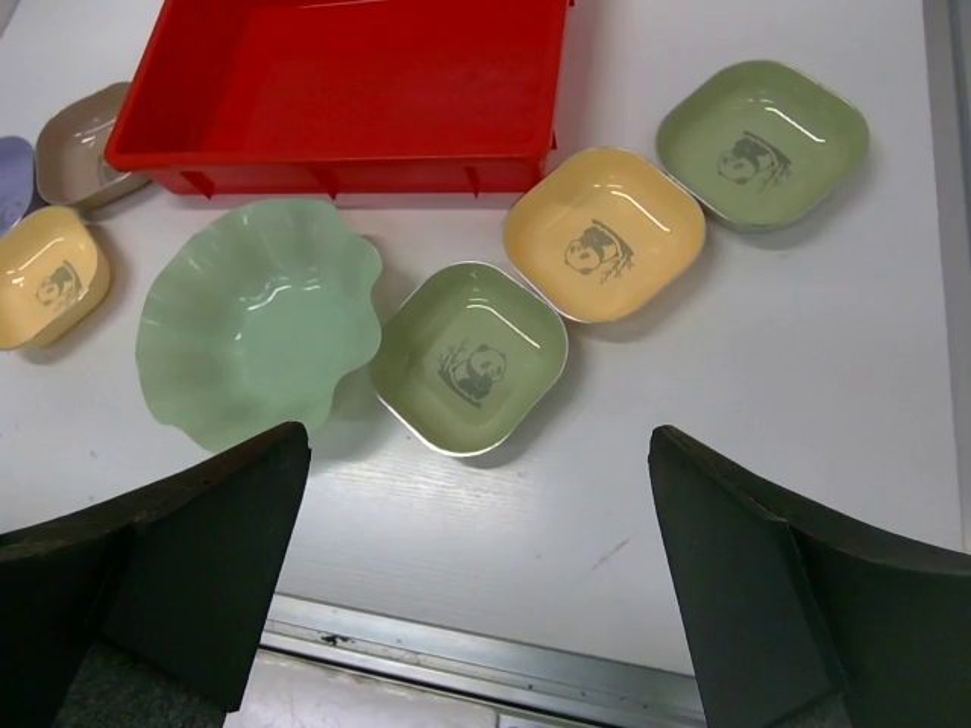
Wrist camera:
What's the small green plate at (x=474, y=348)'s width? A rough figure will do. ~13 centimetres
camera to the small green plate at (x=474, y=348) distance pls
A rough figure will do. ~51 centimetres
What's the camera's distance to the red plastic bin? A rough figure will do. ~63 centimetres
